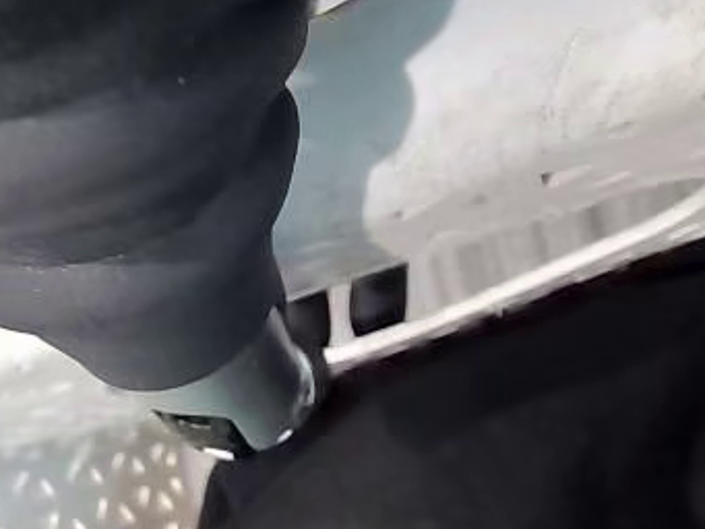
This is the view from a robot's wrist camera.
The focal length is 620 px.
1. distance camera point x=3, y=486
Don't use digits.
Twenty-one centimetres.
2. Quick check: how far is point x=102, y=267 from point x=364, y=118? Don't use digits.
Four centimetres.
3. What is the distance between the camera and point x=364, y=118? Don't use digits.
Eight centimetres.
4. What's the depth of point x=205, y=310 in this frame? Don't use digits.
Seven centimetres.
